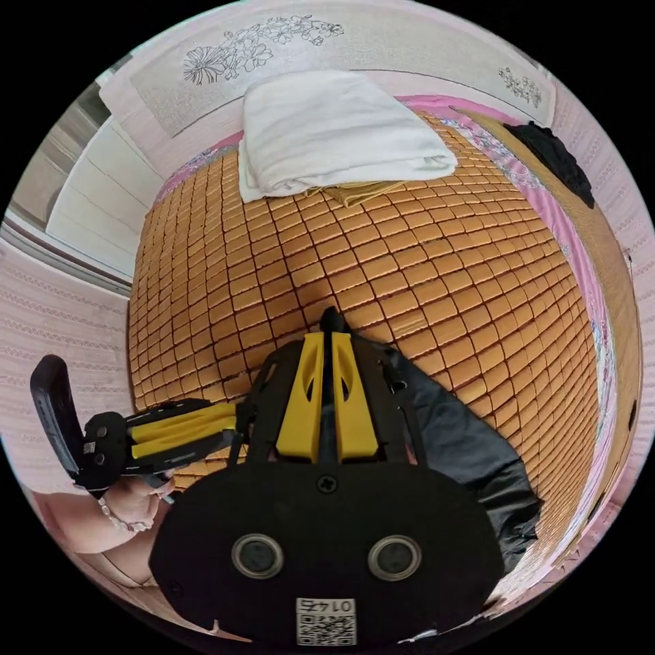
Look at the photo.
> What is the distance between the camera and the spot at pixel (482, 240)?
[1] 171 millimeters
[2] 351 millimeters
1
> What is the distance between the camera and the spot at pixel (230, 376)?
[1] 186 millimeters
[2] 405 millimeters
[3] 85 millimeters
1
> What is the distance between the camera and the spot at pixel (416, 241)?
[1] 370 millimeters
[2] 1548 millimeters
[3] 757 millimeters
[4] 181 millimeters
4
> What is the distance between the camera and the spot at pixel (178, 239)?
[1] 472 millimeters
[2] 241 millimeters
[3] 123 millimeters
2
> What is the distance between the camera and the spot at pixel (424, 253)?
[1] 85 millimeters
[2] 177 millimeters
2
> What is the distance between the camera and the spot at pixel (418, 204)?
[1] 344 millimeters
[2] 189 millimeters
2
